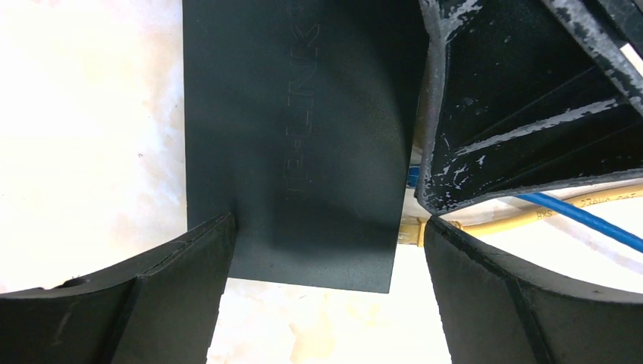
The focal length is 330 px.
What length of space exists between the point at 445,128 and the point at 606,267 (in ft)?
0.497

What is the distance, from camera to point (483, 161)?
0.354ft

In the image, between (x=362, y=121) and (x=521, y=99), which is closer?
(x=521, y=99)

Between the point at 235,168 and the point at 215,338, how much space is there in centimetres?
12.0

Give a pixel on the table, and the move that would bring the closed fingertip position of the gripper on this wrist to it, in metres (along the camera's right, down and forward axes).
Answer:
(91, 113), offset (-0.122, -0.055, 0.019)

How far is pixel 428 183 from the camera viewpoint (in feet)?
0.404

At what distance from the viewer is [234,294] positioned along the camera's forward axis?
7.59 inches

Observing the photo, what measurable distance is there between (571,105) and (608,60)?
1.8 cm

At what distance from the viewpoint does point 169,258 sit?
0.094m

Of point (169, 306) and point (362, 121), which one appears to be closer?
point (169, 306)

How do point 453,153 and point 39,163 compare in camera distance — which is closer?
point 453,153

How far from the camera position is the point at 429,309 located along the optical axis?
0.190 m

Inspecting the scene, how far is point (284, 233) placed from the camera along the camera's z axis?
153 mm

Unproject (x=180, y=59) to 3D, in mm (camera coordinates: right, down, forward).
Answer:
(-72, -60, 159)

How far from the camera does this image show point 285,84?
13.6cm

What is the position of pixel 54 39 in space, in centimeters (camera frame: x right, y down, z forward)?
(-13.4, -7.0, 15.9)

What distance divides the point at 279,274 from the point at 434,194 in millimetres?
83

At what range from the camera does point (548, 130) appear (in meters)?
0.090
